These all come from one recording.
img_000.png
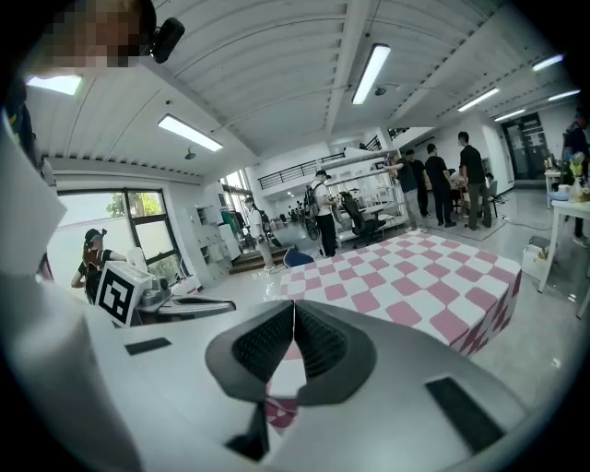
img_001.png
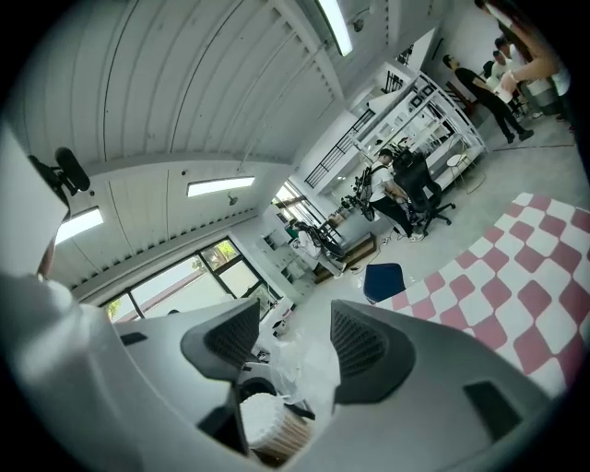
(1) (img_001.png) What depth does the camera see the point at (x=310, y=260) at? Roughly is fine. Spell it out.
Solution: twelve feet
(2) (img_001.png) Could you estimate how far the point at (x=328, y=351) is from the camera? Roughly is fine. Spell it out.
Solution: four feet
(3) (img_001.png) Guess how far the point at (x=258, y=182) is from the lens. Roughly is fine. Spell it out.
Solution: eleven feet
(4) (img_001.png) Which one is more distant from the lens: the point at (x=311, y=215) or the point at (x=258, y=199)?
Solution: the point at (x=311, y=215)
